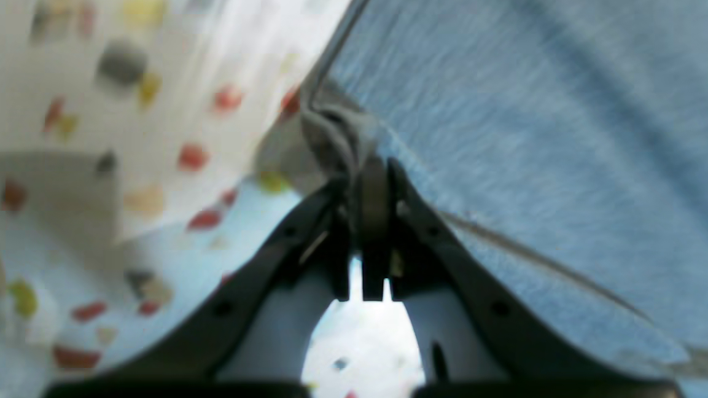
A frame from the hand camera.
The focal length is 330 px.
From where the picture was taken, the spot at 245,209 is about 5 in away.
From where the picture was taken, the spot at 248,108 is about 5 in away.
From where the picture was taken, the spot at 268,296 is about 3 in away.
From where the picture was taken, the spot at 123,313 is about 5 in away.
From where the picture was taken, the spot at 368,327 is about 6 in away.
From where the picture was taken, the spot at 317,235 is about 3 in away.
